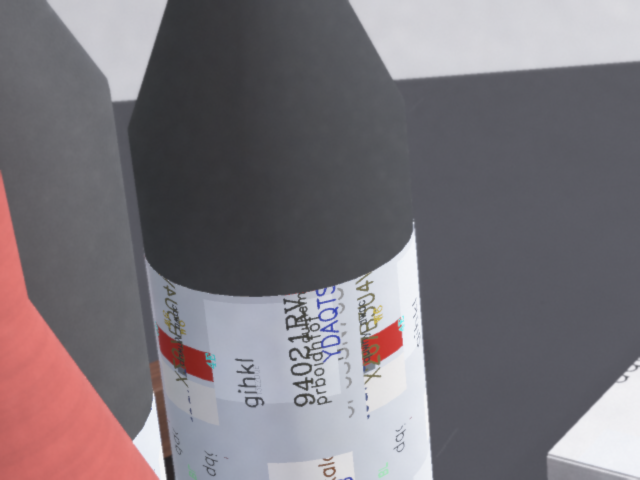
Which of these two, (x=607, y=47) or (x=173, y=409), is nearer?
(x=173, y=409)

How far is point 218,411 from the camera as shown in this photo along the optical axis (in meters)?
0.539

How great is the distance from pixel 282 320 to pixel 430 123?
1.617 feet

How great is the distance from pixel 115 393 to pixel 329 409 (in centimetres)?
10.8

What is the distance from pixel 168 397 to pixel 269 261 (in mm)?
66

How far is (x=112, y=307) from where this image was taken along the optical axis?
433mm

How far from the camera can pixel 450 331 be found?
2.635 ft

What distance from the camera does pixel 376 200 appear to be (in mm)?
519

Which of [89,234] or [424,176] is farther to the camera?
[424,176]

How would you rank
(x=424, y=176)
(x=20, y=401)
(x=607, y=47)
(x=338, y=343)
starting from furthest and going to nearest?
(x=607, y=47) → (x=424, y=176) → (x=338, y=343) → (x=20, y=401)

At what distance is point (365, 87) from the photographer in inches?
20.24

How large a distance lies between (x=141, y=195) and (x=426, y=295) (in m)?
0.320

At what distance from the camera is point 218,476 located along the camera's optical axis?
21.65 inches

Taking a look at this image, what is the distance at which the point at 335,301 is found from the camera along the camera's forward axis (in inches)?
20.54

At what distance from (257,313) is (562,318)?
308mm

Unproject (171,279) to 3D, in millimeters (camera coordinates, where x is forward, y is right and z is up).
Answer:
(530, -40, -11)

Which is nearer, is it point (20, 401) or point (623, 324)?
point (20, 401)

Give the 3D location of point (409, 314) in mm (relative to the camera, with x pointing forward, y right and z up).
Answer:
(546, 25, -21)

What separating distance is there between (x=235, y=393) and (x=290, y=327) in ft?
0.087

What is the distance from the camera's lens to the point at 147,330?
827mm

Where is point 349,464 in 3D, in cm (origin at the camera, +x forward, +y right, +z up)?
(54.4, 0.8, -6.2)

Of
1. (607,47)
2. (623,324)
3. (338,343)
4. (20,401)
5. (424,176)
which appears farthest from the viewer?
(607,47)

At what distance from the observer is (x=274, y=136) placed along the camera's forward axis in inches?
19.74
